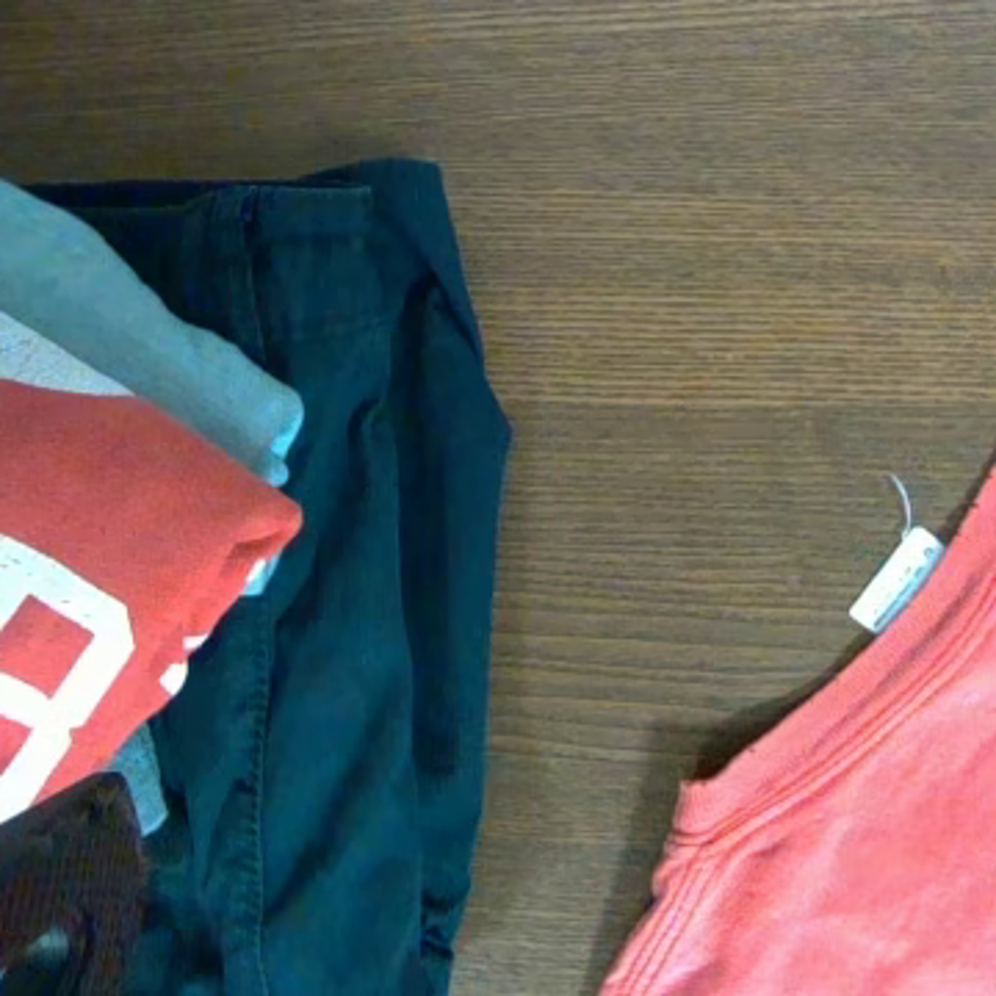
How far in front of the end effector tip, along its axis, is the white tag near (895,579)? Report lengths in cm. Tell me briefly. Close to 15.5 cm.
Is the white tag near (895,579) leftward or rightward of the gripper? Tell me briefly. From what I can see, right.
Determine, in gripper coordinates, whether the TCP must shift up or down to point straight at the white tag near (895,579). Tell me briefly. It's down in the gripper's frame.
